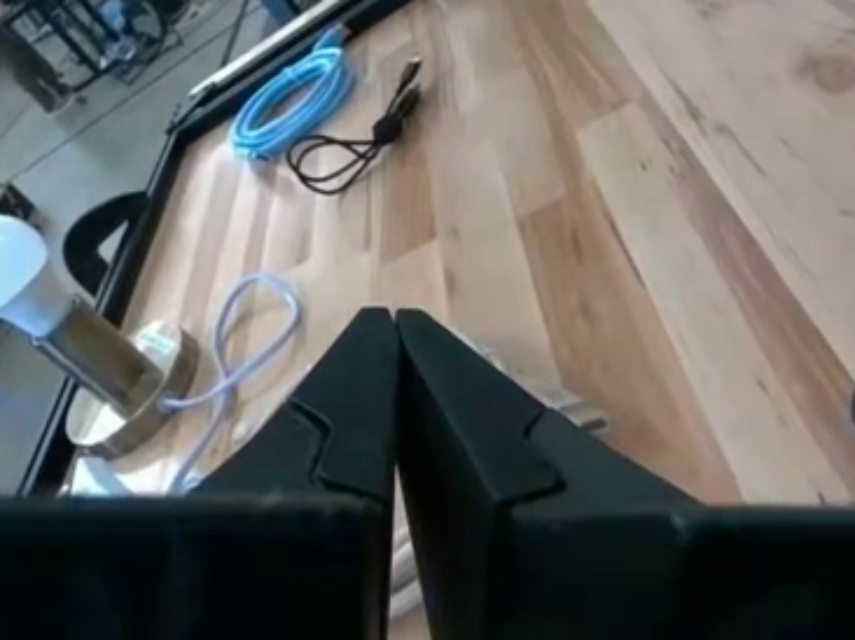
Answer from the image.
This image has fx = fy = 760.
(1) does the gripper need to shift right to line up with the white bulb located at (1,276)
True or false?
Solution: False.
(2) Would a 20 inches advance of the TCP along its approach vector fall short of the white bulb located at (1,276)? True or false?
Solution: False.
